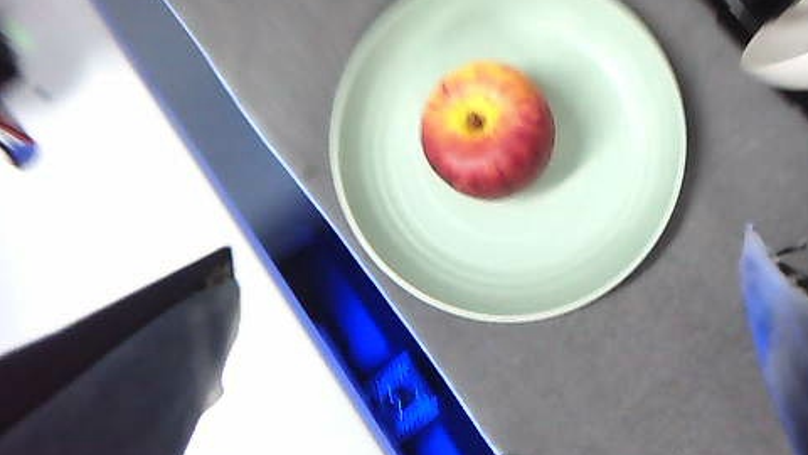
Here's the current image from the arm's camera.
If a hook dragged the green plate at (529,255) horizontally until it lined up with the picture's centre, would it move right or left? left
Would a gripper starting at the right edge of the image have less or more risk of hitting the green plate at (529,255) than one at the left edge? more
